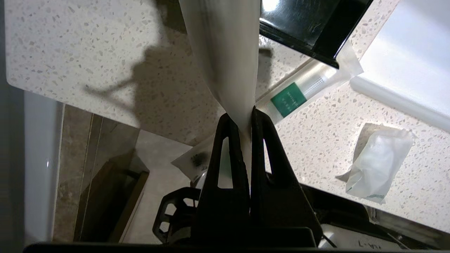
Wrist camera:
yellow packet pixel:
not visible
